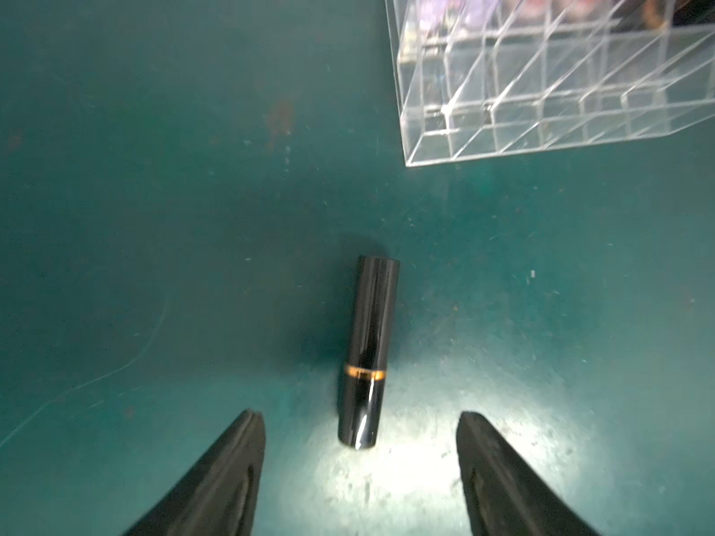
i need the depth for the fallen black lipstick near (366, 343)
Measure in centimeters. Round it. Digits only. 13
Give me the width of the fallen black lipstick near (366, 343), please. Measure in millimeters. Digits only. 17
